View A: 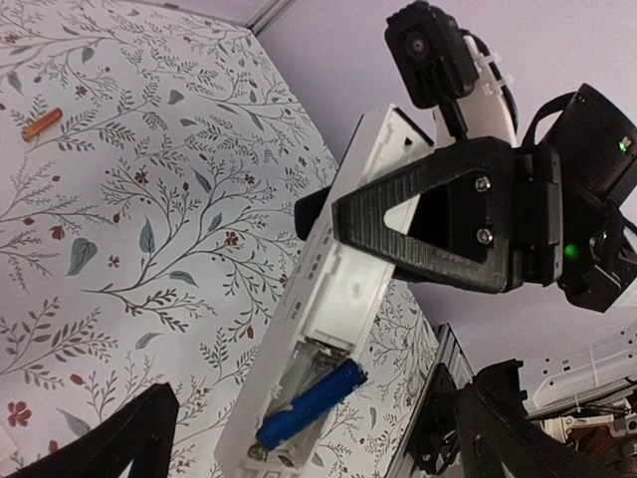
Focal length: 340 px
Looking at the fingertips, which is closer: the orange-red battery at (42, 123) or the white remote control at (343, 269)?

white remote control

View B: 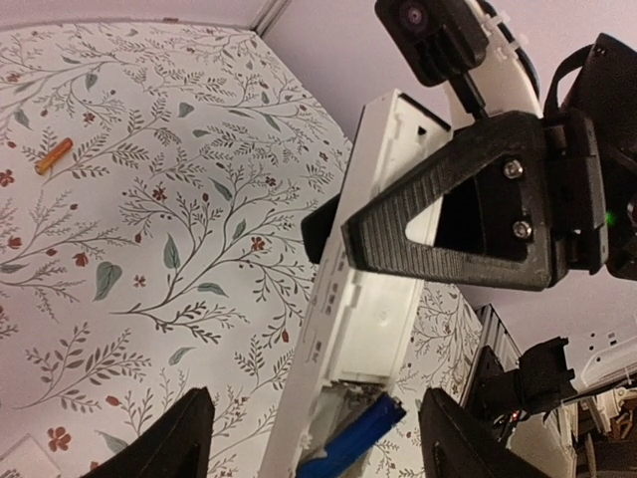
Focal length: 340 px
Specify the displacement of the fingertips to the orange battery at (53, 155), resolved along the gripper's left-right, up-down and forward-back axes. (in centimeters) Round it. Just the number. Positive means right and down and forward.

[-22, -5, 17]

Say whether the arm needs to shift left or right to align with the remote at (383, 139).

right

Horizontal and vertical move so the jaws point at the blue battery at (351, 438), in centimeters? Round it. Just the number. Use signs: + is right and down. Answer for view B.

[1, 0]

